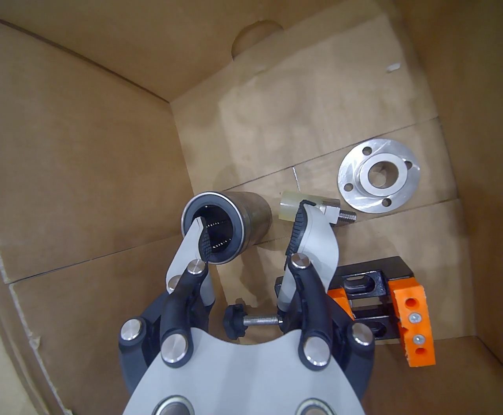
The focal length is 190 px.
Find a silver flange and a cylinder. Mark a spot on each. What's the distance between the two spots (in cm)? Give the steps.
Silver flange: pixel (378, 177), depth ≈ 14.6 cm
Cylinder: pixel (238, 219), depth ≈ 12.4 cm
Offset across the image ≈ 11.5 cm
Depth offset = 14.6 − 12.4 = 2.2 cm
Straight-line distance = √(offset across the image² + depth offset²) = √(11.5² + 2.2²) = 11.7 cm
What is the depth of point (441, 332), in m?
0.145
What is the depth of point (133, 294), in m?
0.128
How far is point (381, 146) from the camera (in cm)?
13.9
